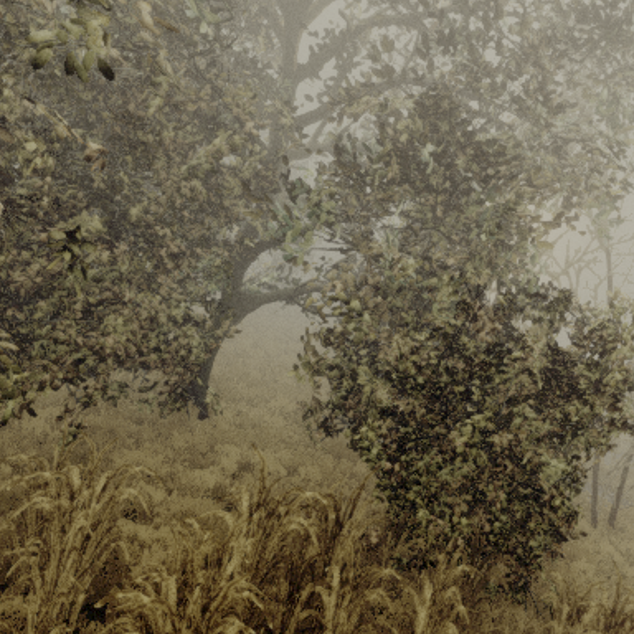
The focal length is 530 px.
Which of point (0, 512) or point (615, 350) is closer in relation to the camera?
point (615, 350)

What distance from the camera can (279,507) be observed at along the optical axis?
17.6ft

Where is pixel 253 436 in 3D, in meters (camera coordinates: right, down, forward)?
(-1.16, 2.32, 10.35)

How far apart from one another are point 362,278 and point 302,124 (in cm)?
489

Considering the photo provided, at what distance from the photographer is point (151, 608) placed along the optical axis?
324 centimetres

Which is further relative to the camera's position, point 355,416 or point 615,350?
point 355,416

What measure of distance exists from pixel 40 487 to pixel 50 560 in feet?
3.10

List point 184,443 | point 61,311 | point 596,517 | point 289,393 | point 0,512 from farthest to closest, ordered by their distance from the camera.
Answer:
1. point 289,393
2. point 596,517
3. point 184,443
4. point 61,311
5. point 0,512

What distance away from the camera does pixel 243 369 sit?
52.1ft

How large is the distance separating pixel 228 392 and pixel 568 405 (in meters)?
8.45

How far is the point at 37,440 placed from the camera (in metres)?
8.99

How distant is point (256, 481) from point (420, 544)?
3.39 metres

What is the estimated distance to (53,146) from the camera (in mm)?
5871

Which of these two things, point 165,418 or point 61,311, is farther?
point 165,418

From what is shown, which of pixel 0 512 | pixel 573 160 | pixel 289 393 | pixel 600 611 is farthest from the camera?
pixel 289 393

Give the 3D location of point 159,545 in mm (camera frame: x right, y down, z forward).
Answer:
(-1637, 2448, 5836)

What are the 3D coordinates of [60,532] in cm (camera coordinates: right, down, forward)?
(-222, 192, 496)

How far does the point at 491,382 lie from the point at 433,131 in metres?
3.60

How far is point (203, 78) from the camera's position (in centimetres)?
780

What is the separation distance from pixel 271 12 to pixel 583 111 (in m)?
6.71

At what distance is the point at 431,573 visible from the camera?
5.69 m

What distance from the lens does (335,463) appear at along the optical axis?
981cm

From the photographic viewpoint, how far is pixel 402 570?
607cm
